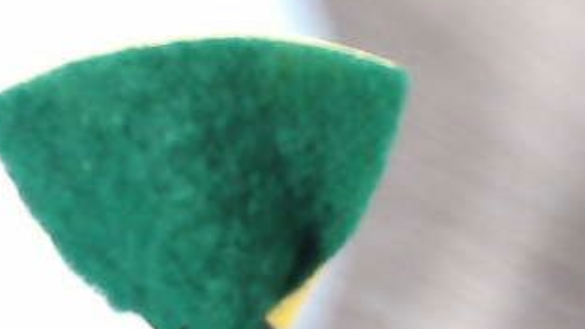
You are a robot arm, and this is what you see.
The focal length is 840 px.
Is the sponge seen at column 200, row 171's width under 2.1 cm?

nope

